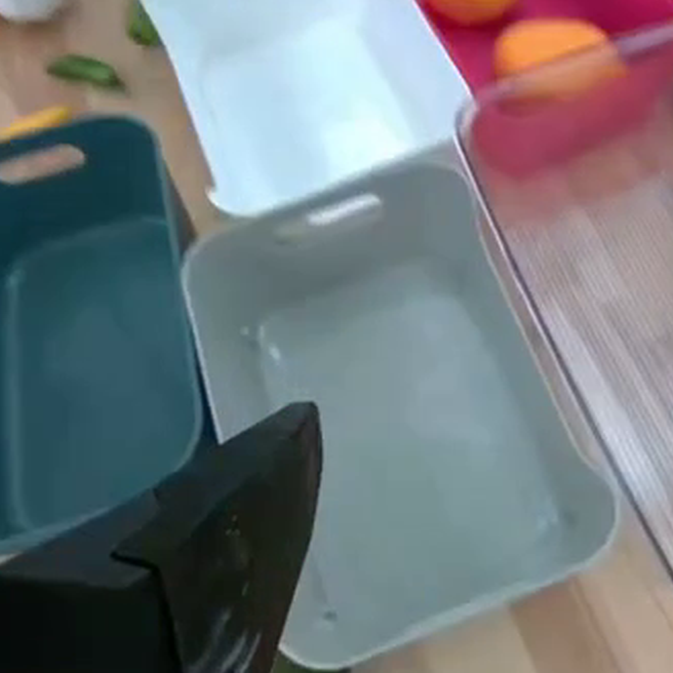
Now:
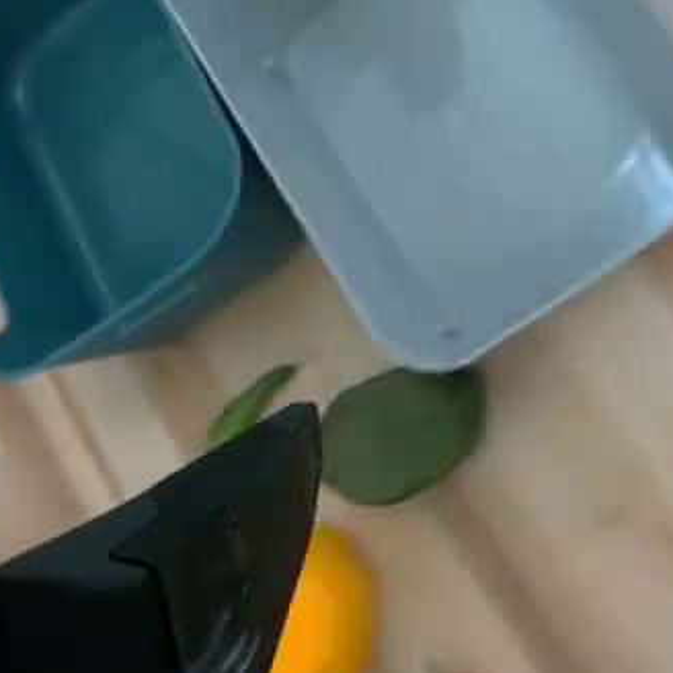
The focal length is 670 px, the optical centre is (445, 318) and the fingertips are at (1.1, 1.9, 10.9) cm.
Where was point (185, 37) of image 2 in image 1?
[185, 306]
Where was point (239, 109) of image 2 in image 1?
[207, 370]
